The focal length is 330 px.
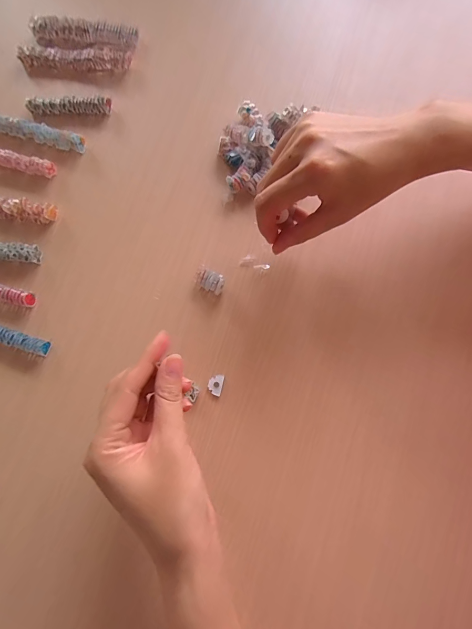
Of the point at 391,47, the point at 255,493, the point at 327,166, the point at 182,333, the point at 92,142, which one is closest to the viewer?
the point at 327,166

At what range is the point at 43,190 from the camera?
338 mm

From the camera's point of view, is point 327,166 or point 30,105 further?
point 30,105

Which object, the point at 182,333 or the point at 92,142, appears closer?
the point at 182,333

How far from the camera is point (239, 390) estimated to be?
286mm

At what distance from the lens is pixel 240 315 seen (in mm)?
296

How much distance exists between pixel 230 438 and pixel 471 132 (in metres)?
0.282

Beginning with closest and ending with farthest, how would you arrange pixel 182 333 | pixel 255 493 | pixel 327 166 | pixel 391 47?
pixel 327 166 < pixel 255 493 < pixel 182 333 < pixel 391 47

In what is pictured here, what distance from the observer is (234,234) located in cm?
31.7

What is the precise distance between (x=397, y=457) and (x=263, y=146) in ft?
1.000

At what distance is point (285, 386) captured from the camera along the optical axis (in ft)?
0.952

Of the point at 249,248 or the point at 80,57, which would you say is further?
the point at 80,57

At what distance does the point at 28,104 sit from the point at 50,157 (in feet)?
0.207

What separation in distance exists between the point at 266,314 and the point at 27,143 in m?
0.313

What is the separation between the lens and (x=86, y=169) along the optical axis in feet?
1.120

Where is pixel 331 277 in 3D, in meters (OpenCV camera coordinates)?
(0.087, -0.034, 0.302)

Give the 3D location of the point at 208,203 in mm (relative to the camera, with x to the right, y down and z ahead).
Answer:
(-27, -110, 329)

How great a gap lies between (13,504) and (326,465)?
0.261 m

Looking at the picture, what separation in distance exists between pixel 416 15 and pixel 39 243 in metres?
0.524

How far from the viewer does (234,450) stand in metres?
0.271

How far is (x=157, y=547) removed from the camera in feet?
0.589

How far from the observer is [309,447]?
28.2cm

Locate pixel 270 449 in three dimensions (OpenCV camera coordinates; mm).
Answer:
(29, 113, 278)
